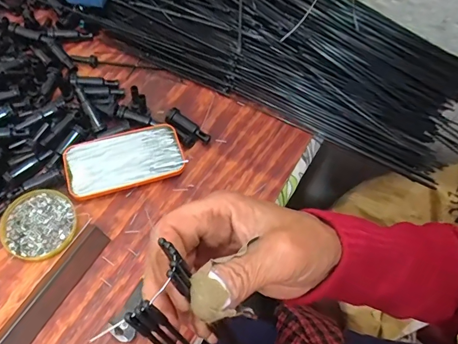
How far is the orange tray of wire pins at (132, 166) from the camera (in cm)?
50.1
